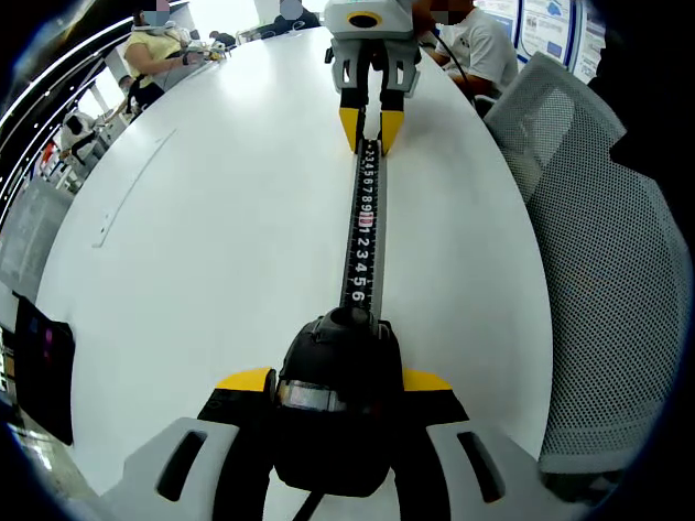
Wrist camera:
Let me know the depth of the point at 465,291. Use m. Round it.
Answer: It's roughly 0.16 metres from the lens.
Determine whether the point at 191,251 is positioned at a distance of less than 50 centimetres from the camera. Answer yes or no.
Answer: Yes.
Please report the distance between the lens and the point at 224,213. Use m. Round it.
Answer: The depth is 0.21 metres.
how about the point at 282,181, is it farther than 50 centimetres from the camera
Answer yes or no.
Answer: No.
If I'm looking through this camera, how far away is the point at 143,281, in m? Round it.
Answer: It's about 0.19 metres away.
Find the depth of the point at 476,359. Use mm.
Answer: Its depth is about 139 millimetres.
